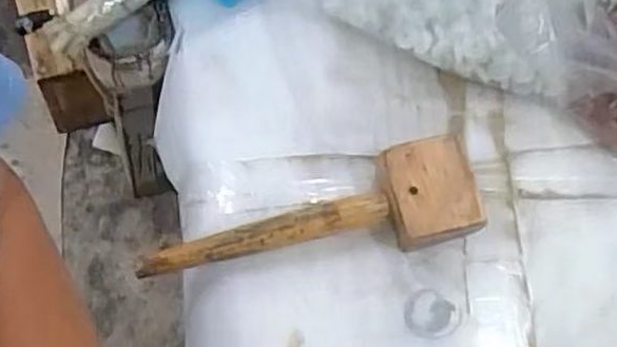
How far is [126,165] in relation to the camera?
4.478 feet

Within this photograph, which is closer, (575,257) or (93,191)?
(575,257)

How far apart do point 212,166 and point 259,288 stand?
0.121 metres

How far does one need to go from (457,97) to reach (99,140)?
0.837 m

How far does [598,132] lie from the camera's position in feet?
2.293

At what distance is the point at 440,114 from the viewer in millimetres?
696

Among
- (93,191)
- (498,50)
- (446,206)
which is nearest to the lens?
(446,206)

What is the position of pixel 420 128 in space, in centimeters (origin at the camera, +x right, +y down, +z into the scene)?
(9.5, -3.9, 69.1)

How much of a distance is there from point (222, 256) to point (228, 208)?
56mm

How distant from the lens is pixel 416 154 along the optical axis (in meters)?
0.621

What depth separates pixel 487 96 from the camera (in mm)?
713

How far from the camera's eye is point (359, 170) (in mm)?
668

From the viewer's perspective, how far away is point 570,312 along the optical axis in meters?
0.659

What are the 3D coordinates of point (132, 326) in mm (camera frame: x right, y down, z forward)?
(-308, 268, 1287)

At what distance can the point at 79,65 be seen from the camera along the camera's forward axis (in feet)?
3.258

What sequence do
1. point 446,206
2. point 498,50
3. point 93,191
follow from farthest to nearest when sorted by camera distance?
point 93,191 > point 498,50 > point 446,206

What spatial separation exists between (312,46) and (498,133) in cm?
18.0

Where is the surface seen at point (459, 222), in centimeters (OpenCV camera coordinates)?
(11.4, 3.8, 60.9)

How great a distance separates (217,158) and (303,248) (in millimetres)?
111

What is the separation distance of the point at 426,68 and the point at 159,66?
0.837ft

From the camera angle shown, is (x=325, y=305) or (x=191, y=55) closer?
(x=325, y=305)

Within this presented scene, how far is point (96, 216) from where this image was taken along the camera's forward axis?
1.329 m
